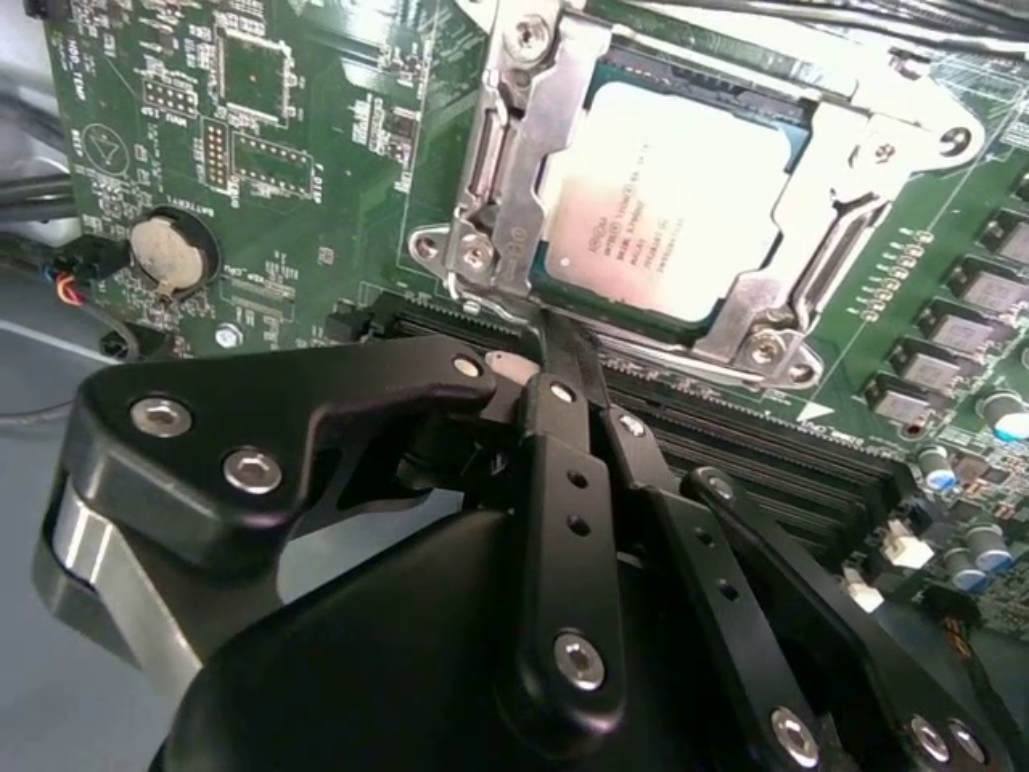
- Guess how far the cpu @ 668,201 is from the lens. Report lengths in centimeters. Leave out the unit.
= 12.9
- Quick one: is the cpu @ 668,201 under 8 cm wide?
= yep
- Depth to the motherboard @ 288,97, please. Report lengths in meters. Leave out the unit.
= 0.141
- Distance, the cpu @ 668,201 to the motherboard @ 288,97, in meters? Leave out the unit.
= 0.087
